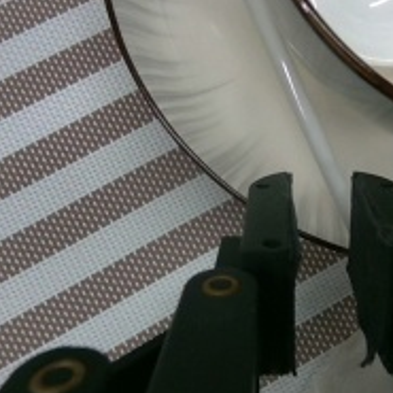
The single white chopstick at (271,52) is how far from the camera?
around 5.6 in

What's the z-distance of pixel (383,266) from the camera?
around 2.9 in

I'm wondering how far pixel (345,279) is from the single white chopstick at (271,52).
around 3.0 in

